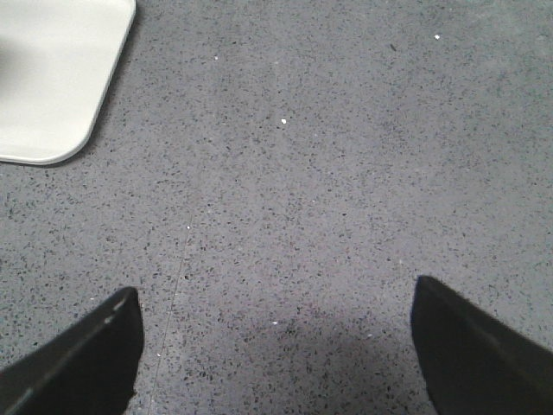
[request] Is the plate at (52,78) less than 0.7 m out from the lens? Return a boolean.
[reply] True
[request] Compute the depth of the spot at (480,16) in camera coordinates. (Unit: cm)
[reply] 47.1 cm.
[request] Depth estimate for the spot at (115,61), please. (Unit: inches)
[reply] 15.3 in.
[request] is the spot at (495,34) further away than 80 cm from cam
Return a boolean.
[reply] False
